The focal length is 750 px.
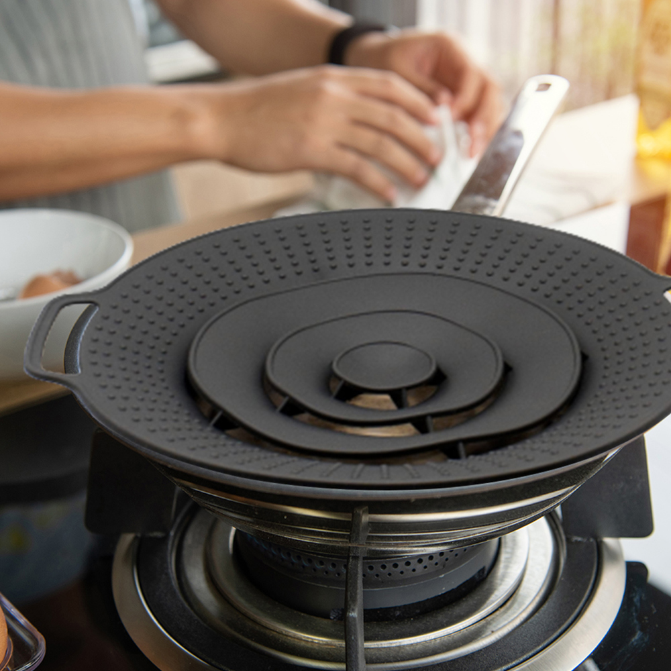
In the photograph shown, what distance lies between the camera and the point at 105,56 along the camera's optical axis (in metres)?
1.24

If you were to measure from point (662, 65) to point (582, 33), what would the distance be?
1761mm

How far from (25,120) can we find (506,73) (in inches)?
85.6

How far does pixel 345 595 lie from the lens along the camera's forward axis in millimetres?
339

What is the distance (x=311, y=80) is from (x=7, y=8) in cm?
49

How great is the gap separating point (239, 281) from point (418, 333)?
0.12m

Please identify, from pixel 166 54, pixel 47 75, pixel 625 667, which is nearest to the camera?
pixel 625 667

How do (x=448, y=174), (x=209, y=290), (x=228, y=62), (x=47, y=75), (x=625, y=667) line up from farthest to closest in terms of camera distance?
(x=228, y=62)
(x=47, y=75)
(x=448, y=174)
(x=209, y=290)
(x=625, y=667)

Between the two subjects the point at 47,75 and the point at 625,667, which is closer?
the point at 625,667

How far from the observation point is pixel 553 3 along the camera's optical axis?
254 cm

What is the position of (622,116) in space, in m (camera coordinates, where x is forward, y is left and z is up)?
(1.05, -0.40, 0.31)

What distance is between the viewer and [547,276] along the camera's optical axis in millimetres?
466

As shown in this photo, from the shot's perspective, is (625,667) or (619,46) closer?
(625,667)

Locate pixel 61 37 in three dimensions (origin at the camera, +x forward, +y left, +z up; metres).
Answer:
(1.18, 0.43, 0.46)

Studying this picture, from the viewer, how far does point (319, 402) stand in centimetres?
40

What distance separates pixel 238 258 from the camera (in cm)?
49

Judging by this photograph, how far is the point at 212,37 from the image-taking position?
1.41 metres

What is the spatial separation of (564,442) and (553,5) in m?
2.59

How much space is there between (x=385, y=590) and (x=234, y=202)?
2.40m

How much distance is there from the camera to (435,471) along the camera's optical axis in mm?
303

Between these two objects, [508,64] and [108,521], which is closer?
[108,521]

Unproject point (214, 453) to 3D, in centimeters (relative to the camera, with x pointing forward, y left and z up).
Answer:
(32, 5, -5)

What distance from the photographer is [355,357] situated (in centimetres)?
43
